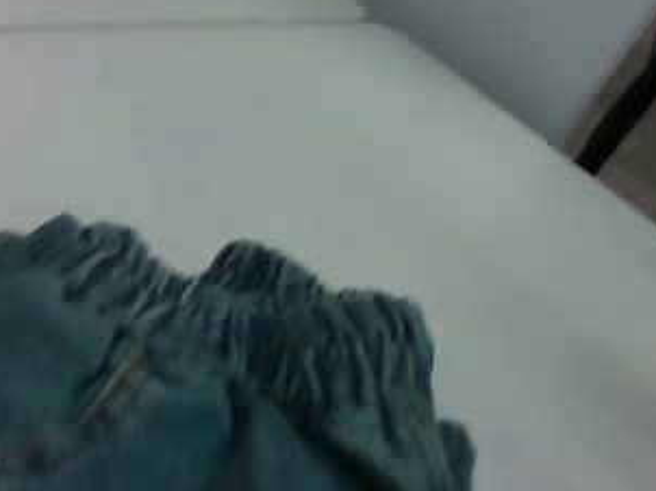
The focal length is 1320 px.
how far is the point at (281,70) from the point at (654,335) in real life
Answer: About 24.4 cm.
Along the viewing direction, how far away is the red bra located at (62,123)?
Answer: I can't find the red bra in this picture.
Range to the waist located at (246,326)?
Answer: I'd estimate 43.7 cm.
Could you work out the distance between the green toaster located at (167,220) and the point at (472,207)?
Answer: I don't see any green toaster in this image.
